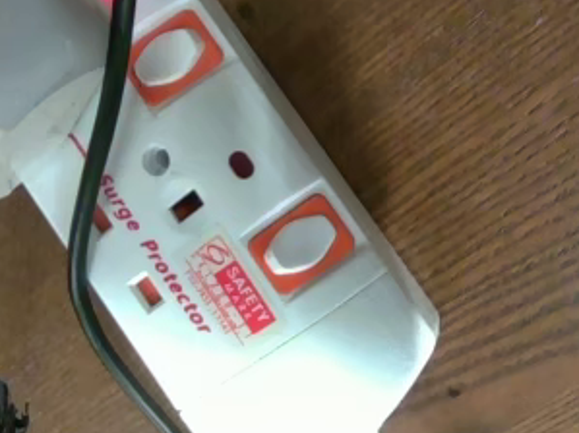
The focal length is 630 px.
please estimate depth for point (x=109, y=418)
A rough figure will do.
209 millimetres.

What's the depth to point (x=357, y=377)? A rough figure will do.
153 millimetres.

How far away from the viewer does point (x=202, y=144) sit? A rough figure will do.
156 millimetres.

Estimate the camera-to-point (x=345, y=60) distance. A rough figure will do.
168 millimetres.

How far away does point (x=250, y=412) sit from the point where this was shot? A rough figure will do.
160 millimetres.

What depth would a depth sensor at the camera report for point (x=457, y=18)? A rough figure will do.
158 millimetres.

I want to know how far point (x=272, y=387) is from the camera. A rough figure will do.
158 millimetres.

